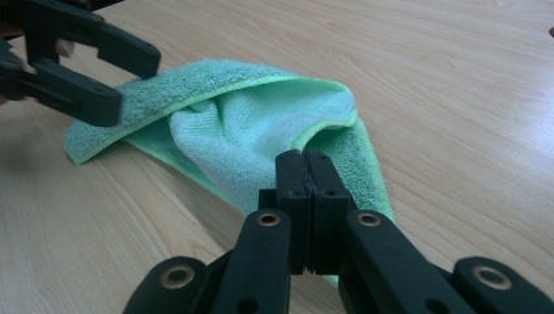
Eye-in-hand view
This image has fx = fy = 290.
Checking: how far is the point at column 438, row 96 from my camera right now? It's roughly 250 millimetres from the lens.
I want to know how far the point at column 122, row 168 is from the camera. Close to 220 millimetres.
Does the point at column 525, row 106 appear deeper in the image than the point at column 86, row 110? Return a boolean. true
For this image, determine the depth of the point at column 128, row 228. About 185 millimetres from the camera.
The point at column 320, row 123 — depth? 160 millimetres.
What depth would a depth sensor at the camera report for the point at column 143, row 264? Roughly 168 millimetres from the viewpoint.
